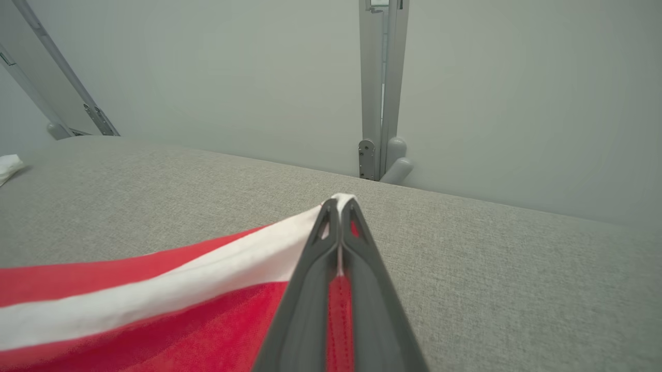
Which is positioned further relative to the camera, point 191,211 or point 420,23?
point 420,23

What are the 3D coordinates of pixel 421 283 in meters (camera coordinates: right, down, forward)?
(0.064, 0.070, 0.183)

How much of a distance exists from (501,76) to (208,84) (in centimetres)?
58.7

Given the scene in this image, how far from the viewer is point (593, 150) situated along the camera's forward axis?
1.328 ft

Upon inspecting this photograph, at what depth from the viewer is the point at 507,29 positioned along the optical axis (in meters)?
0.35

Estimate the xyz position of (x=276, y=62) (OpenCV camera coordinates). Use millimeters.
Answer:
(-108, -238, 493)

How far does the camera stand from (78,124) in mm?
860

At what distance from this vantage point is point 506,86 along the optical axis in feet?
1.30

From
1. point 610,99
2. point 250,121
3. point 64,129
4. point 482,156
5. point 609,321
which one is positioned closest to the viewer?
point 609,321

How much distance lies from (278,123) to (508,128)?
0.46 meters

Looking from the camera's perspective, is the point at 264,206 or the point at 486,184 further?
the point at 486,184

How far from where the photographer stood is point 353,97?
0.49 m

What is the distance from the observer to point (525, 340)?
151mm

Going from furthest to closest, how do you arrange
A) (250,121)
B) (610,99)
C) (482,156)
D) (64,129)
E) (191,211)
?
(64,129) > (250,121) > (482,156) > (610,99) > (191,211)

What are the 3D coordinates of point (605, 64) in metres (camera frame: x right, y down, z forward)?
(0.371, -0.165, 0.329)

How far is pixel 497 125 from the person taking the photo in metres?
0.44

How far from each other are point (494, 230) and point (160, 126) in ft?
2.80

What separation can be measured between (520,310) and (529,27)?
373 millimetres

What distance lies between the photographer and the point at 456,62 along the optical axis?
1.312 ft

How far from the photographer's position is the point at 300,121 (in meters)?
0.57

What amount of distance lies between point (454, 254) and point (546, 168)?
0.39m

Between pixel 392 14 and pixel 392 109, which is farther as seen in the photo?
pixel 392 109

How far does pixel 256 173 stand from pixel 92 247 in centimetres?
16.7
